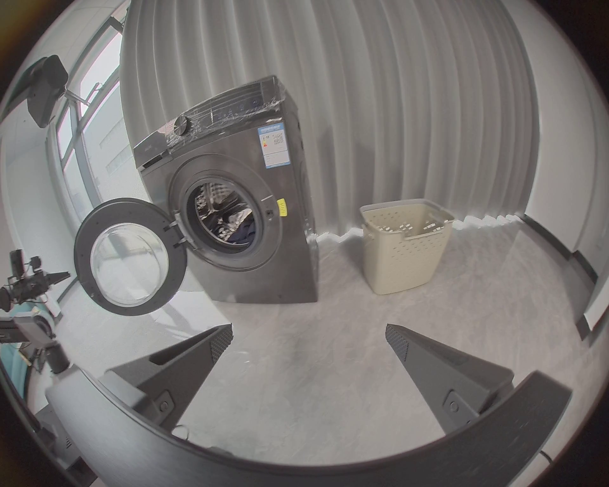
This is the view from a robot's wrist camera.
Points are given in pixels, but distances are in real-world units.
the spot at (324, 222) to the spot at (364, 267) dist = 19 in
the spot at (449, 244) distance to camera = 35 in
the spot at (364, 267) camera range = 32 in
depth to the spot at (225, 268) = 26 in
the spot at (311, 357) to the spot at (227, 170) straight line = 27 in
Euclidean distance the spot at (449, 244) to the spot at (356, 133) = 37 in
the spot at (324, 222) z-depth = 45 in
